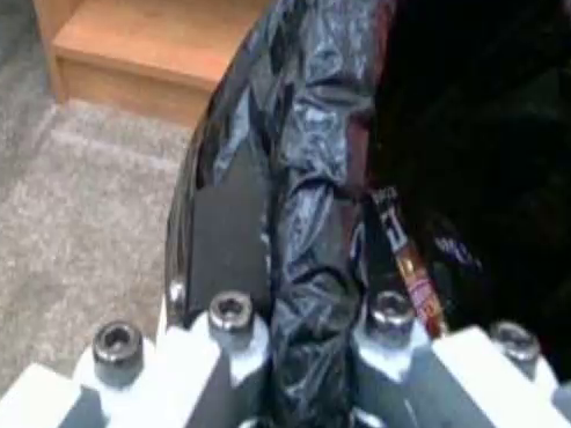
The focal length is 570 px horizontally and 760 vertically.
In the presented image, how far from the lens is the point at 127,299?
52.8 cm

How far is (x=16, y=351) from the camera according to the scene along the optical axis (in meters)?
0.490

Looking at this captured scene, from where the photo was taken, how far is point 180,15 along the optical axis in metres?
0.669

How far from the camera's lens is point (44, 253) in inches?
21.71

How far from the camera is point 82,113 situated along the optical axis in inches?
26.32

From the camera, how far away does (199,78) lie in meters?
0.609

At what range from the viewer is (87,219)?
0.579 m

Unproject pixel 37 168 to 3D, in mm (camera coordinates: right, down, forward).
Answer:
(-284, -39, 616)

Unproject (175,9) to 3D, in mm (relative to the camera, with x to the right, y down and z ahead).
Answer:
(-136, -189, 675)

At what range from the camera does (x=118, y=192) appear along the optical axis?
1.974ft

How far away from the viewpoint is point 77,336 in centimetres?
50.3
